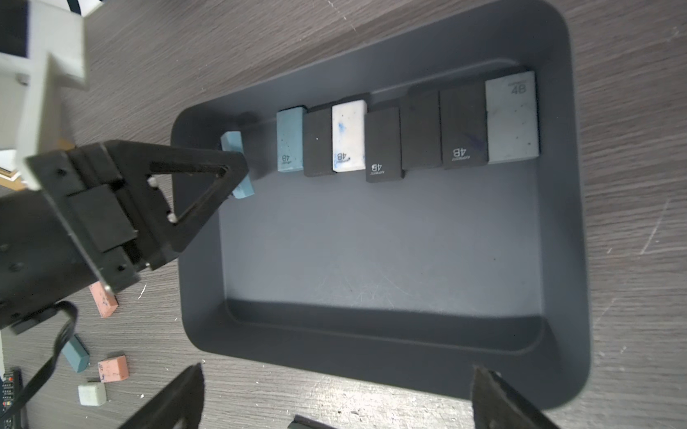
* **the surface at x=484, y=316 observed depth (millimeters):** 174
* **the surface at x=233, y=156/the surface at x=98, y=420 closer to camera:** surface at x=233, y=156
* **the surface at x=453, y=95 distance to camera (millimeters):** 175
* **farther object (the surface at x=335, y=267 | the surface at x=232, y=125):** surface at x=232, y=125
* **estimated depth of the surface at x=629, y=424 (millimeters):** 146
